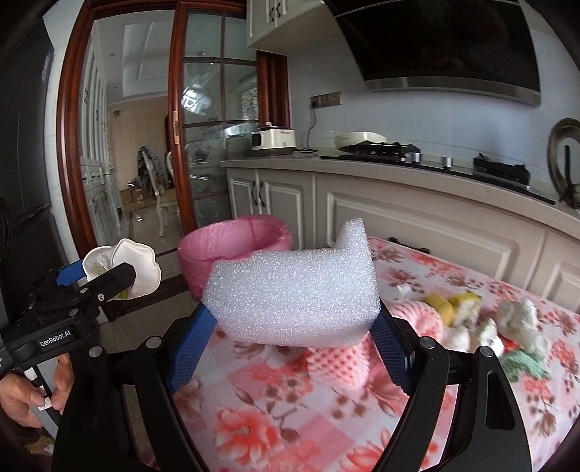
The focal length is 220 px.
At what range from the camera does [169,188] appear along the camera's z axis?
2.680 meters

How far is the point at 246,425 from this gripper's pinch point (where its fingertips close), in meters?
0.180

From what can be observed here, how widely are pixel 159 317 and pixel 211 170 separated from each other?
103.6 centimetres

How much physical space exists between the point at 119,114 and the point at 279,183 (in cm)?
543.7

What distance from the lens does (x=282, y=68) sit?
135.5 cm

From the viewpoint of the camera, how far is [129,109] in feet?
11.490

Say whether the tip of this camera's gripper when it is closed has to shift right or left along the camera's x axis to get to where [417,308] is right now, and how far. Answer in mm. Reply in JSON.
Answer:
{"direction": "right", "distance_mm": 151}

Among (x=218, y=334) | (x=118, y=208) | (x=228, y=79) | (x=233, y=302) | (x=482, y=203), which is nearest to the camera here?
(x=233, y=302)

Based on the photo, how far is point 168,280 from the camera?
1540 mm

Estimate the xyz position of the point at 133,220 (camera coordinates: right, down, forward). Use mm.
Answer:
(-2763, -334, 3203)

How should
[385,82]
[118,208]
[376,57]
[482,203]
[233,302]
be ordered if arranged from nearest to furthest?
[233,302], [482,203], [376,57], [385,82], [118,208]

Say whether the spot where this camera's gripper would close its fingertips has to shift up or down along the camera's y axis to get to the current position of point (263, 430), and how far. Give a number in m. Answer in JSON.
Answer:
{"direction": "down", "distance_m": 0.167}

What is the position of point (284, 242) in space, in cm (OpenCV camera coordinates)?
(-1.5, 0.5, 43.9)

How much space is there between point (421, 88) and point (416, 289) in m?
0.931

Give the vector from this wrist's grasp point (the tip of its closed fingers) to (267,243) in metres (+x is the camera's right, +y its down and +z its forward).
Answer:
(-0.062, -0.027, 0.435)

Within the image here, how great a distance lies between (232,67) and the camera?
4.051 ft

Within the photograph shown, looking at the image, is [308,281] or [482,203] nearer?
[308,281]

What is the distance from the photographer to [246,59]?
4.138 feet

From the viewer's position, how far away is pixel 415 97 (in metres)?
0.817

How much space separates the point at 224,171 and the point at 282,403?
5.055 feet

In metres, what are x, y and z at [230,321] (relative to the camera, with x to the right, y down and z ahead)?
(-0.031, 0.041, 0.104)

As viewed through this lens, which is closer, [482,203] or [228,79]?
[482,203]

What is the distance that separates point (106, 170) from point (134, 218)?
1.380 meters

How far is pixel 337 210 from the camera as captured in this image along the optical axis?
742 millimetres

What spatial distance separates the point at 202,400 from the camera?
0.206 m

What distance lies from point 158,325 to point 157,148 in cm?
515.6

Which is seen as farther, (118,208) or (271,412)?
(118,208)
